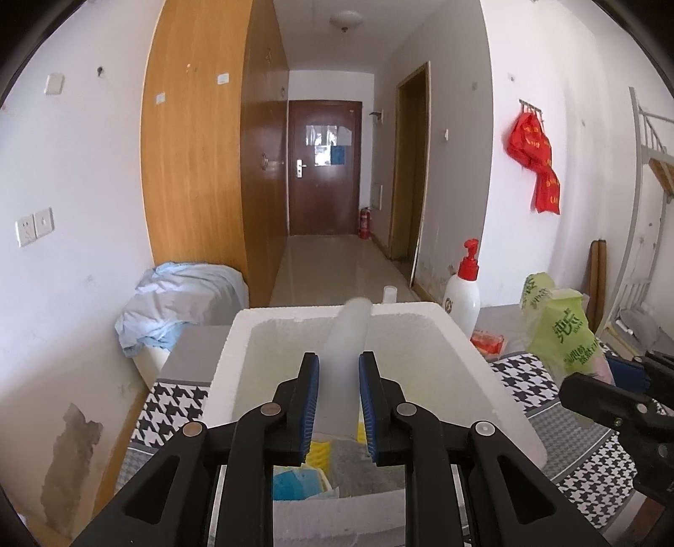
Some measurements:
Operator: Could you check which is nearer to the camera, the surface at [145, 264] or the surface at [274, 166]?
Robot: surface at [145, 264]
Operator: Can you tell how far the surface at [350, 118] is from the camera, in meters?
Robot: 3.04
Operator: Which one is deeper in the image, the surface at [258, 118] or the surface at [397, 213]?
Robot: surface at [397, 213]
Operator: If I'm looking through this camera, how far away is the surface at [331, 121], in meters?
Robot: 3.04
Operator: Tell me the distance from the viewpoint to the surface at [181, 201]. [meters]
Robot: 1.09
